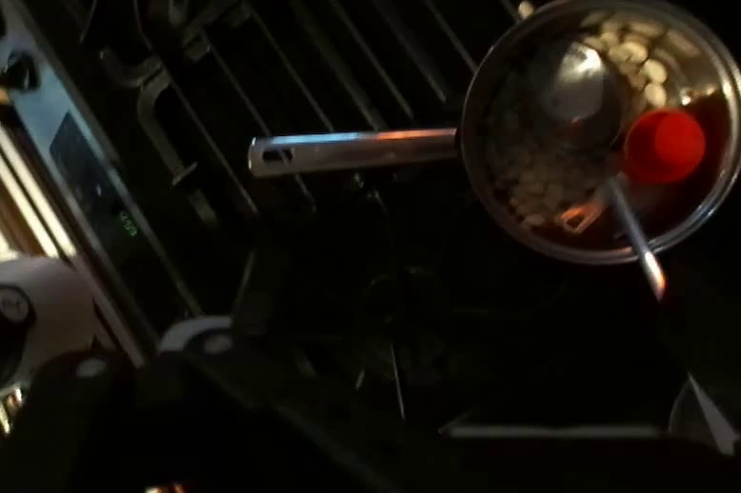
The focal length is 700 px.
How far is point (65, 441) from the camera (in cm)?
9.1
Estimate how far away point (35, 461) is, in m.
0.088
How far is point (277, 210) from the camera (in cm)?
65.8
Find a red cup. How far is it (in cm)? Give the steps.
Position in the image: (663, 144)
Opposite edges: (664, 109), (664, 183)
Size in the image = 183 - 109 = 74 px
True size ~ 5.3 cm
Depth = focal length * true size / size in the image = 700 * 5.3 / 74 = 50.1 cm
